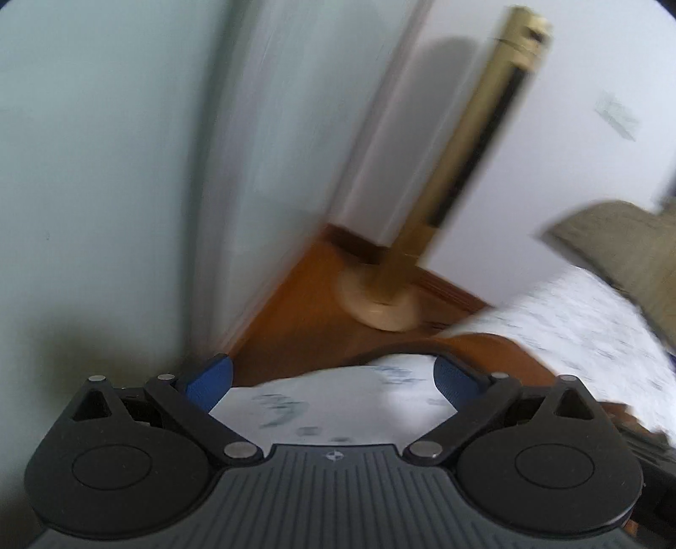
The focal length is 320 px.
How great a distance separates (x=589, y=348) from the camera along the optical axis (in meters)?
0.338

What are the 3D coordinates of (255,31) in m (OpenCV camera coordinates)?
(-0.076, -0.242, 0.228)

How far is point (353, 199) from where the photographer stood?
1.110 m

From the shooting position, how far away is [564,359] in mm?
279

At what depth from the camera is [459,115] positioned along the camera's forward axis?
67.8cm

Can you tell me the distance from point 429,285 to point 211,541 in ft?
3.856

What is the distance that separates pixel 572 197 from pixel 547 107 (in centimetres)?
32.4

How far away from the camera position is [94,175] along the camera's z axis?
0.600 ft

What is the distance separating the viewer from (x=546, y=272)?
39.85 inches

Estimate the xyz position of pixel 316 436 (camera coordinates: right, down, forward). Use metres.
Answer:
(-0.008, 0.072, 0.135)

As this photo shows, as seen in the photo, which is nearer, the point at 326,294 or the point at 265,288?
the point at 265,288

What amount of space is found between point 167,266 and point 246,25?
0.276 meters

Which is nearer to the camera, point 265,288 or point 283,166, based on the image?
point 283,166

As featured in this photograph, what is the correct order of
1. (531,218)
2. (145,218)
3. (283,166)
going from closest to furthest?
1. (145,218)
2. (283,166)
3. (531,218)

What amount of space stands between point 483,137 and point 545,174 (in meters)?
0.378

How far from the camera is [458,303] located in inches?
45.46

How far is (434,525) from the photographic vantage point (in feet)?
0.126

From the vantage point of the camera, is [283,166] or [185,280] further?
[283,166]

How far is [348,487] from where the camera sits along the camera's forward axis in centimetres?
4.9

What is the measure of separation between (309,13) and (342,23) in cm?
12.3

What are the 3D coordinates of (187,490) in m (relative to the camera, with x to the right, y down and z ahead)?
(-0.027, 0.039, 0.045)

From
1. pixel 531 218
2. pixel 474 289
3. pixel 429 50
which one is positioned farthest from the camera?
pixel 474 289

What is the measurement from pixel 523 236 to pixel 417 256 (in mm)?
442
